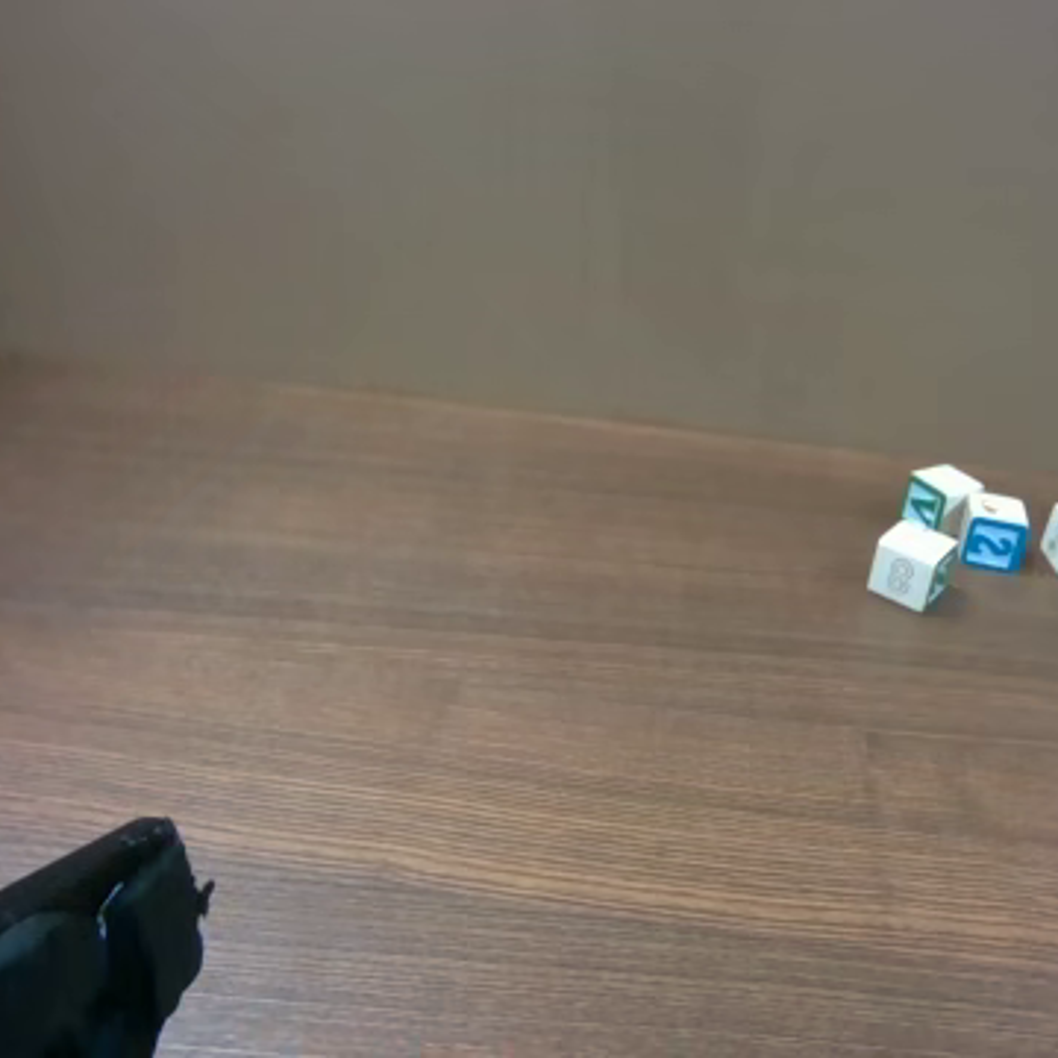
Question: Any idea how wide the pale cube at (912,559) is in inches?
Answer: About 1.4 inches.

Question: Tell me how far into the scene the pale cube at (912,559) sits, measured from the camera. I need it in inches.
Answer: About 18.1 inches.

